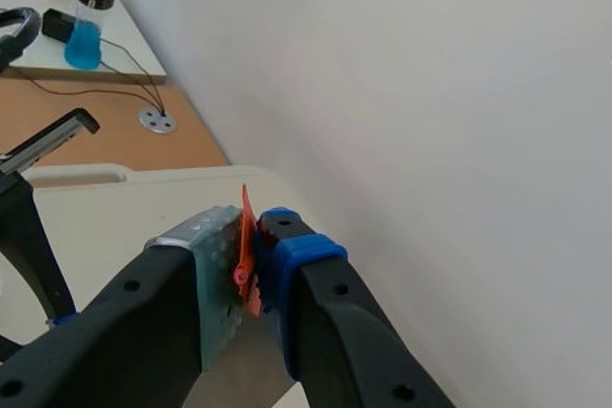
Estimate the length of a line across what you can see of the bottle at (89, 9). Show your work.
Real span ≈ 5.7 cm
Edges: (76, 7), (107, 12)
Span in pixels = √((107 - 76)² + (12 - 7)²) = 31 px
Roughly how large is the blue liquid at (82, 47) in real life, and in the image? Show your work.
Real span ≈ 9.0 cm
Edges: (82, 20), (82, 68)
Span in pixels = 68 - 20 = 48 px
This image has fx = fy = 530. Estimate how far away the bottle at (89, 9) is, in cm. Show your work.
Depth = focal length · real span / span in pixels = 530 · 5.7 / 31 = 97.5 cm
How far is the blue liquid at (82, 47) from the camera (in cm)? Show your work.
Depth = focal length · real span / span in pixels = 530 · 9.0 / 48 = 99.4 cm
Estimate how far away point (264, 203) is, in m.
0.65
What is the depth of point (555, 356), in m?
0.60
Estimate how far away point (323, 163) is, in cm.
84.9
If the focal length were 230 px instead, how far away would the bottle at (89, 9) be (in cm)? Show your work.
Depth = focal length · real span / span in pixels = 230 · 5.7 / 31 = 42.3 cm
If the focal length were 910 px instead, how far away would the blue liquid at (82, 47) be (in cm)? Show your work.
Depth = focal length · real span / span in pixels = 910 · 9.0 / 48 = 170.6 cm
